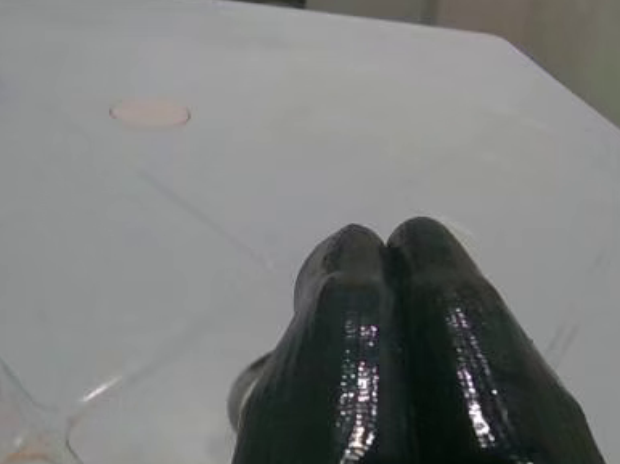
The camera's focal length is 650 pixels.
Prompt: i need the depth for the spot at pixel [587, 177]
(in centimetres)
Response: approx. 44.2 cm

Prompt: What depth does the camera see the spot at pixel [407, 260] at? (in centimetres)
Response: approx. 8.5 cm

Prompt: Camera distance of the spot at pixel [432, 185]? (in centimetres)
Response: approx. 39.2 cm

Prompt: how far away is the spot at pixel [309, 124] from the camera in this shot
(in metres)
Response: approx. 0.456 m

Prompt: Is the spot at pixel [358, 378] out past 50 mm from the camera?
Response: yes

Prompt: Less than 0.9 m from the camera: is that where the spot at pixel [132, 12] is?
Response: yes

